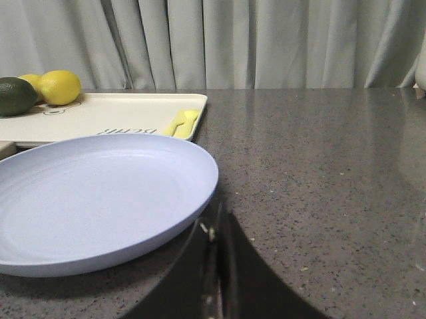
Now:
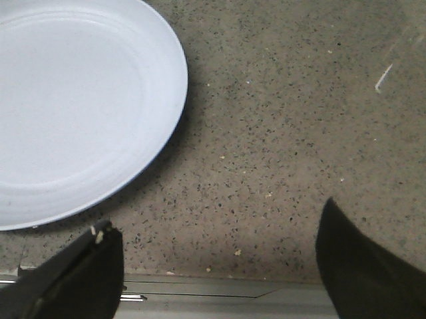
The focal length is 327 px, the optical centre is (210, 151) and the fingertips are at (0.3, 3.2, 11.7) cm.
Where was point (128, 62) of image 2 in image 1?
[169, 180]
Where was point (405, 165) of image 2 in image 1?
out of view
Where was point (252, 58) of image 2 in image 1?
[274, 178]
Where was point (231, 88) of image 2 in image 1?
[257, 195]
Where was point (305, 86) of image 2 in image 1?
[325, 193]
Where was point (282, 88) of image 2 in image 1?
[304, 194]
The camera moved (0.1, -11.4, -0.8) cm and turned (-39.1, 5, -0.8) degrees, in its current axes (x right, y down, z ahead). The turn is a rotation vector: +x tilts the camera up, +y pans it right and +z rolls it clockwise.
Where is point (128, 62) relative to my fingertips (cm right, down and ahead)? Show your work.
In image 1: (169, 180)
Lens distortion: small
Without the rotation = (169, 180) rotated by (39.1, -5, 0.8) degrees = (128, -73)
Disparity in y = -73 - 62 = -135 px
Pixels from centre = -73 - 151 = -224 px
Depth = (focal length × move down - pixels from centre × move ahead) / disparity = (327 × (-11.4) - (-224) × (-0.8)) / (-135) = (-3727.8 - 179.2) / (-135) = -3907 / (-135) = 28.9 cm
Right of the camera = (x - centre x) × depth / focal length = (128 - 210) × 28.9 / 327 = -7.2 cm
Down from the camera = (y - centre y) × depth / focal length = (62 - 151) × 28.9 / 327 = -7.9 cm
Offset = (right, down, depth) - fingertips = (-7.2, -7.9, 28.9) - (0.3, 3.2, 11.7) = (-7.5, -11.1, 17.2) cm
Between the fingers? no
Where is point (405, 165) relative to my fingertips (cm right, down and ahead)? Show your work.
In image 1: out of view, so can't triangulate
Estimated depth ≈ 25.9 cm
Right of the camera ≈ 15.2 cm
Down from the camera ≈ 1.0 cm
Offset = (right, down, depth) - fingertips = (15.2, 1.0, 25.9) - (0.3, 3.2, 11.7) = (14.9, -2.2, 14.2) cm
Between the fingers? no
